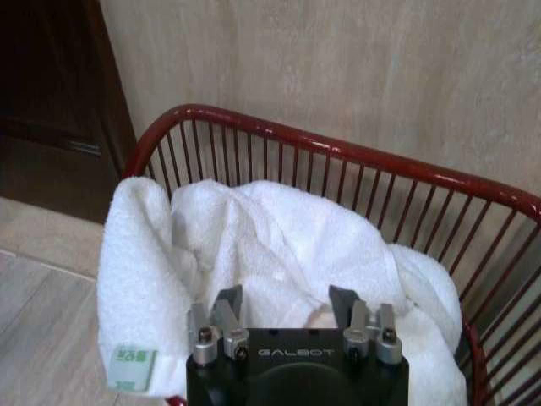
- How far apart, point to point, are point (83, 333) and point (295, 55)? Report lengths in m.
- about 0.620 m
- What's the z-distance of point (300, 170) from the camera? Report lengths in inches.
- about 13.1 in
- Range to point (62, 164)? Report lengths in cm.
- about 66.3 cm
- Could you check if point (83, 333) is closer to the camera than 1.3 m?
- yep
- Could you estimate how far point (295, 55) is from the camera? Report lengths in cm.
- about 29.6 cm
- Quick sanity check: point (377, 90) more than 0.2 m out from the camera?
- yep
